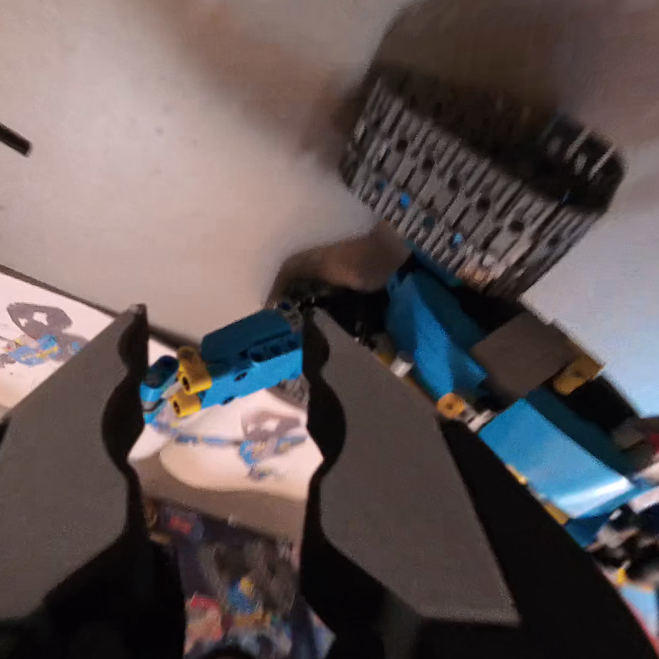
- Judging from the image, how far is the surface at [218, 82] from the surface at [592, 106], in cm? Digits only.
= 16.2
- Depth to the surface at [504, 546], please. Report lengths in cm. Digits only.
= 7.5
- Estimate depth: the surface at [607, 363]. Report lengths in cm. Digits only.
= 41.5
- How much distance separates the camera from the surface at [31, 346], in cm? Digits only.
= 28.6
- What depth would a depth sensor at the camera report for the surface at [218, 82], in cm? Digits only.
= 20.5
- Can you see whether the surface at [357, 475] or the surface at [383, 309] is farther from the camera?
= surface at [383, 309]
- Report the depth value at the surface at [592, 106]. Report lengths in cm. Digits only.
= 25.3
